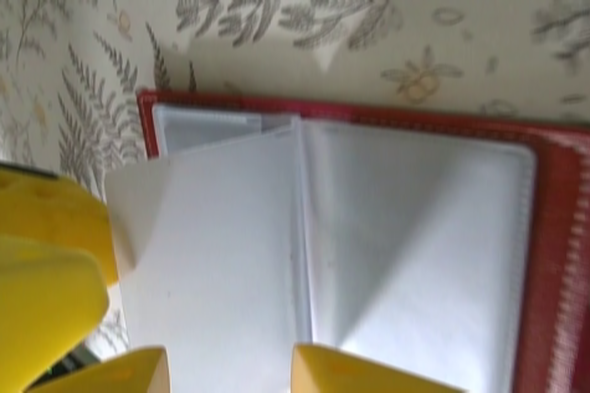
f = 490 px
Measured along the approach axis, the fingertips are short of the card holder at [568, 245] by 0.014 m.
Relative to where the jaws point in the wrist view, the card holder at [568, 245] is 0.019 m up.
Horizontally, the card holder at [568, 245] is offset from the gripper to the right.
